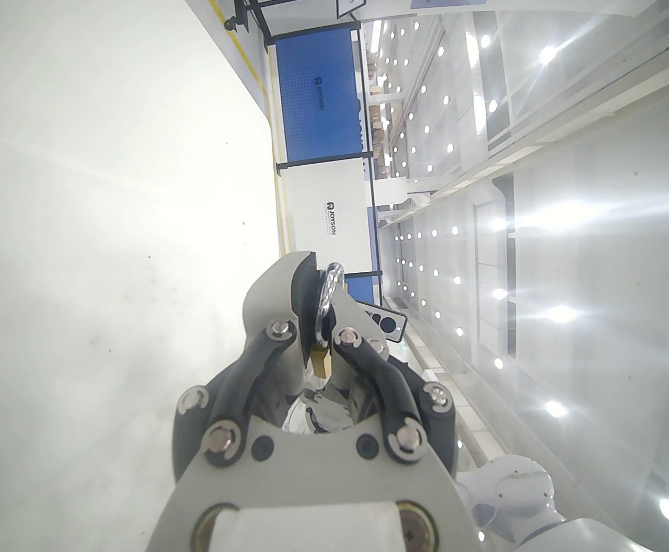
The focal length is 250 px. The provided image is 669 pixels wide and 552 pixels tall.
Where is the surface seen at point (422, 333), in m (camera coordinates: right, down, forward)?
(2.783, 1.609, 7.038)

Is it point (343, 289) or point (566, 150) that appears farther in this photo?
point (566, 150)

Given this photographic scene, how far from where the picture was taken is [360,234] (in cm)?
280.6

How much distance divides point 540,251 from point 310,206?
12.107 feet

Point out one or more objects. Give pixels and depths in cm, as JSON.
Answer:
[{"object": "silver shackle", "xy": [327, 292], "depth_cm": 11.9}]

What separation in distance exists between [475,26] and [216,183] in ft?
19.116

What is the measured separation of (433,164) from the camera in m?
5.749

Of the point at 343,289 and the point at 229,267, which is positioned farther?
the point at 229,267

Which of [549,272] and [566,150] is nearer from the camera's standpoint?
[566,150]

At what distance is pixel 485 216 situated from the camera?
4.786m

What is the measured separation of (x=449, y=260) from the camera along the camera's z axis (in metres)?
5.943

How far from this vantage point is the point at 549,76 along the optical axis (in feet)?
9.457

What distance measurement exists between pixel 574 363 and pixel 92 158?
5.133 meters

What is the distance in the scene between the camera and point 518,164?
400.3 centimetres

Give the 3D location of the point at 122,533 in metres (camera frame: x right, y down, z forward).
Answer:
(-0.166, 0.211, 0.179)

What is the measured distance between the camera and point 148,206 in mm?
234

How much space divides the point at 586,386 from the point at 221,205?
16.567 feet

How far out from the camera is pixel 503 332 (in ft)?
14.997
